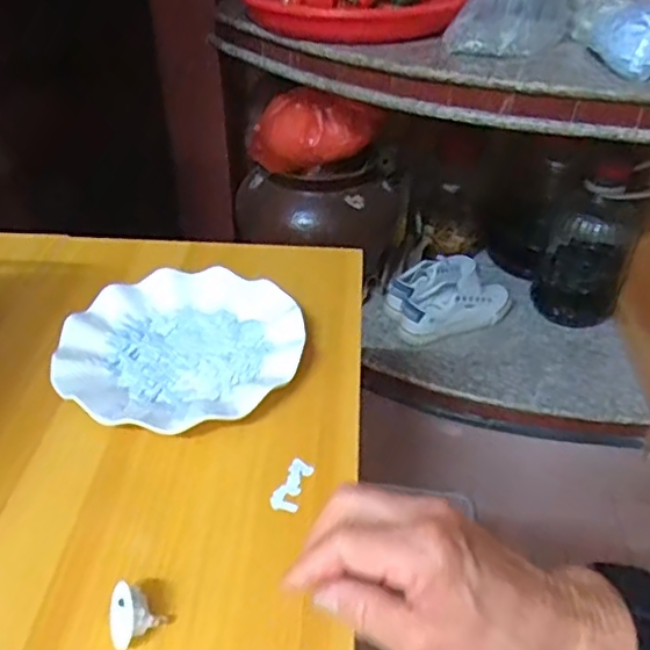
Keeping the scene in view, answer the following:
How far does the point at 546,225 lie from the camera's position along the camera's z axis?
131.1 cm

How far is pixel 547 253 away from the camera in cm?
137.6

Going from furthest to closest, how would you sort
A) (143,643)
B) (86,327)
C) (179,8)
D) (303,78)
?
(179,8) > (303,78) > (86,327) > (143,643)

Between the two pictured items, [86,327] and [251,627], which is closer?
[251,627]

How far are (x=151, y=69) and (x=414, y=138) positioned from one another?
0.526m

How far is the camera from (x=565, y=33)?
961 millimetres

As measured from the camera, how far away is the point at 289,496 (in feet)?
1.401

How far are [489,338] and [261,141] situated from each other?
0.560 m

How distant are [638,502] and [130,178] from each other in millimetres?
1162

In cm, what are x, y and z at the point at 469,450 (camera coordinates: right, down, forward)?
(24.5, 21.4, 113.0)

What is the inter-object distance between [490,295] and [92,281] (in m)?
0.885

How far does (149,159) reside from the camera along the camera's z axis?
140.4 cm

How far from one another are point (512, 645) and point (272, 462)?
209 millimetres

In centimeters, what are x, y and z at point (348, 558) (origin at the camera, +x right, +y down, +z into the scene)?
(1.1, 10.8, 30.6)

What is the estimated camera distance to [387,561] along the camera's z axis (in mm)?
297

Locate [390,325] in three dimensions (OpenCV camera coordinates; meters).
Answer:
(0.126, 0.001, 1.282)

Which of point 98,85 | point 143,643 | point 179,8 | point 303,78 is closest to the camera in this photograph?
point 143,643

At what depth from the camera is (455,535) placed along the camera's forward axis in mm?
295

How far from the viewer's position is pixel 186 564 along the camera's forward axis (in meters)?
0.388

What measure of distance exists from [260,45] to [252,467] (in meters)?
0.819

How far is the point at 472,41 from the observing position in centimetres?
91.9

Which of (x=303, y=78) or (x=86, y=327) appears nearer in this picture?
(x=86, y=327)

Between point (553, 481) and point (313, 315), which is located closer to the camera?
point (313, 315)
